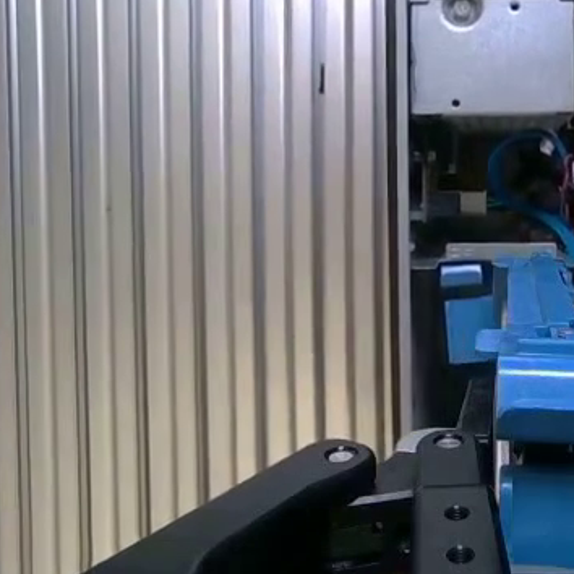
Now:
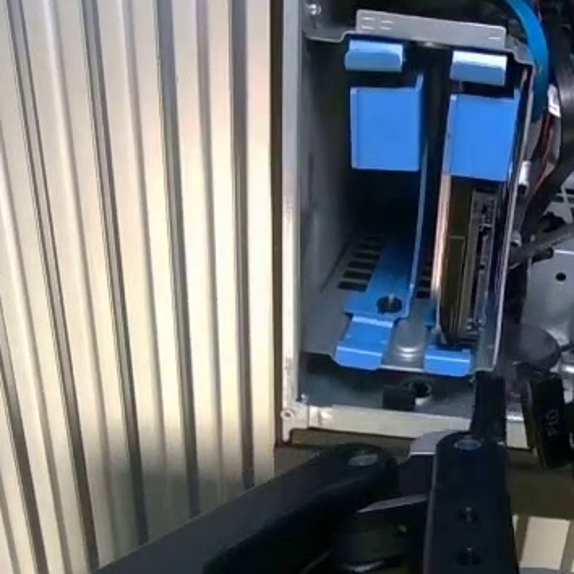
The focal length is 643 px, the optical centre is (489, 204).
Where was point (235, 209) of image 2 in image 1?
[317, 428]
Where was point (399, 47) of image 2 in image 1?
[478, 267]
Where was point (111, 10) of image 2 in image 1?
[216, 267]
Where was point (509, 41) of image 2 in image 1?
[558, 252]
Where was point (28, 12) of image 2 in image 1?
[149, 276]
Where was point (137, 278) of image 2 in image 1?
hidden
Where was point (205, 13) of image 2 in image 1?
[292, 260]
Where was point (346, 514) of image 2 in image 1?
on the gripper
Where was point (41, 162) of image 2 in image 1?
[146, 404]
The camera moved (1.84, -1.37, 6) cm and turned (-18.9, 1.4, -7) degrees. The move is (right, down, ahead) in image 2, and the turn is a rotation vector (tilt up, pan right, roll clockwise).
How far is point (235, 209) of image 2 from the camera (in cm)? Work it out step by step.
Match in image 1: (317, 428)
Lens distortion: small
Without the rotation = (317, 428) rotated by (18.9, -1.4, 7) degrees = (297, 187)
Parallax in x = 297 - 235 = 62 px
Pixels from centre = 297 - 489 = -192 px
Depth = (focal length × move right - pixels from centre × move ahead) / parallax = (643 × 1.84 - (-192) × 6) / 62 = (1183.12 - (-1152)) / 62 = 2335.12 / 62 = 37.7 cm
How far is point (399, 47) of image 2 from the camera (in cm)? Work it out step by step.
Match in image 1: (478, 267)
Lens distortion: small
Without the rotation = (478, 267) rotated by (18.9, -1.4, 7) degrees = (467, 50)
Parallax in x = 467 - 399 = 68 px
Pixels from centre = 467 - 489 = -22 px
Depth = (focal length × move right - pixels from centre × move ahead) / parallax = (643 × 1.84 - (-22) × 6) / 68 = (1183.12 - (-132)) / 68 = 1315.12 / 68 = 19.3 cm
